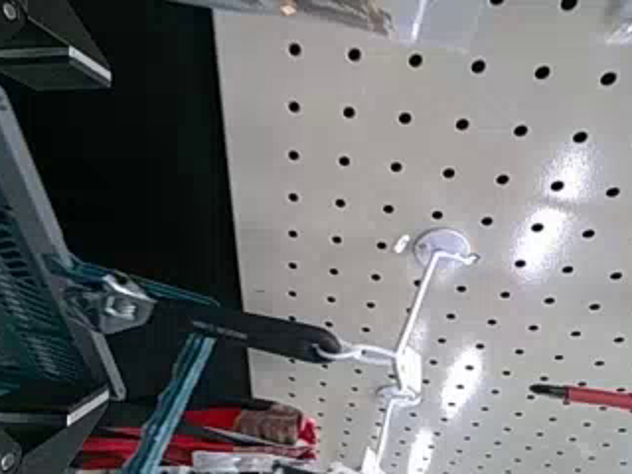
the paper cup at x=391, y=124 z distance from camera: No paper cup in view.
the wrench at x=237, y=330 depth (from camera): 212 mm.
